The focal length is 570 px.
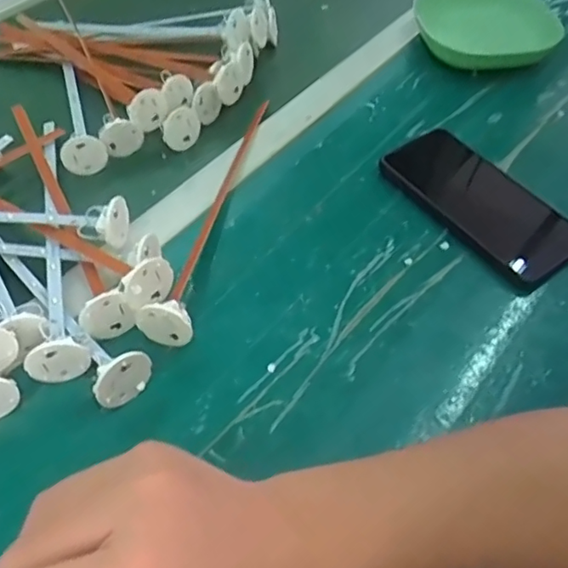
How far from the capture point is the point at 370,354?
1.251ft

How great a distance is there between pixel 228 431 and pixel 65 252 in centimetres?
18.6

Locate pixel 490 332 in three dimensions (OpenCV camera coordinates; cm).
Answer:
(14.2, 3.3, 39.4)

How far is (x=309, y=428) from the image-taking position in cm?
35.2

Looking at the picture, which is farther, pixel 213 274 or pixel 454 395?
pixel 213 274

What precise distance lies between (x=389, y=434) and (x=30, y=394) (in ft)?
0.758

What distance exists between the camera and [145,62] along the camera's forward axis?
1.890 ft

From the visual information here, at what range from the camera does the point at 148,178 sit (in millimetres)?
505

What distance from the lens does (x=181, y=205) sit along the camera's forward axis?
1.587 feet

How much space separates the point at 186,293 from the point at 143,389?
0.267 feet

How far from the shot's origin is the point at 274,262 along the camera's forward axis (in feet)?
1.427

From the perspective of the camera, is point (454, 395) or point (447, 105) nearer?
point (454, 395)

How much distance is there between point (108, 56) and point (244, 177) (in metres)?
0.241

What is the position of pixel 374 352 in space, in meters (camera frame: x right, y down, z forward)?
(0.061, 0.046, 0.382)

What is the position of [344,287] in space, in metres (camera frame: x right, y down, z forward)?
(0.045, 0.003, 0.418)

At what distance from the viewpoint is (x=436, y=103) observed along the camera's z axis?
55.7 centimetres

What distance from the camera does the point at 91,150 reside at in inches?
19.78

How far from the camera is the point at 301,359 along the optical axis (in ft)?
1.264

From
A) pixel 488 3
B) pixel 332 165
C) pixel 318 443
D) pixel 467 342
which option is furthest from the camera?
pixel 488 3

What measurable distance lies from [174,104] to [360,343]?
0.297m

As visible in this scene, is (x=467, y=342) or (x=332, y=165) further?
(x=332, y=165)

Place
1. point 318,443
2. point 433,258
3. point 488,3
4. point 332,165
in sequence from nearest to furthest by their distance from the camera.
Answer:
point 318,443 < point 433,258 < point 332,165 < point 488,3

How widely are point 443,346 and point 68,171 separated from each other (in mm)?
355
